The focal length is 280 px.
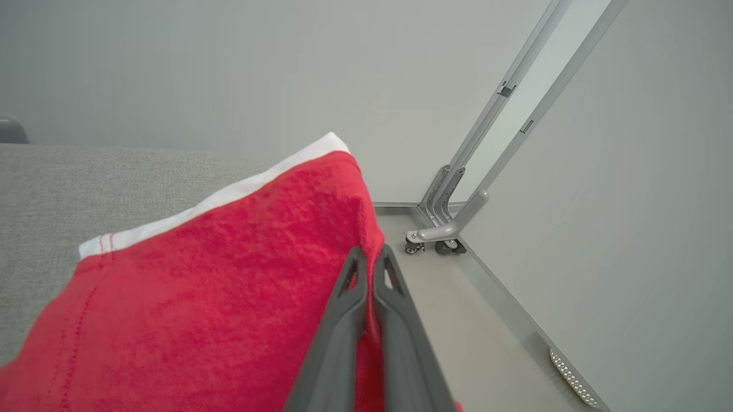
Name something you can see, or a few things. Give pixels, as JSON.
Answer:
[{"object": "red garment", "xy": [200, 286]}, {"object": "white band", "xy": [217, 197]}, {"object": "pale floor", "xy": [487, 320]}]

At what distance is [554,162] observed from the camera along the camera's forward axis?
1.757 feet

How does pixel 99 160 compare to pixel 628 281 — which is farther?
pixel 628 281

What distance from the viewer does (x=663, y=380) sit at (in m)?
0.450

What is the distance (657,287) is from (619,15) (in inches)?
17.40

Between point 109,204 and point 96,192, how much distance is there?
1.7 cm

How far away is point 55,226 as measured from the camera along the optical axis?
173 mm

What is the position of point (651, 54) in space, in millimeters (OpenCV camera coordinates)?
(438, -269, 407)

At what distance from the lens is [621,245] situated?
0.471 meters

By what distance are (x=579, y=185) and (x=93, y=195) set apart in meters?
0.667

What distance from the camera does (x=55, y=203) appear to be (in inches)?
7.22

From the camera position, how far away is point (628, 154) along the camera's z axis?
17.63 inches

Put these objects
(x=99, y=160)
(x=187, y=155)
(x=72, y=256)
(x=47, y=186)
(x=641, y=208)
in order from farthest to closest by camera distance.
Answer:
1. (x=641, y=208)
2. (x=187, y=155)
3. (x=99, y=160)
4. (x=47, y=186)
5. (x=72, y=256)

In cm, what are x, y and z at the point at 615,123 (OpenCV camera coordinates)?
(41.5, -17.5, 45.6)

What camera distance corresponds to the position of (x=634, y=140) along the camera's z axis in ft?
1.442

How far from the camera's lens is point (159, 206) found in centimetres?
21.5

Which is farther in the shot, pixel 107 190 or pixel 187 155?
pixel 187 155

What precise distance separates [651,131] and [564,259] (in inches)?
9.92
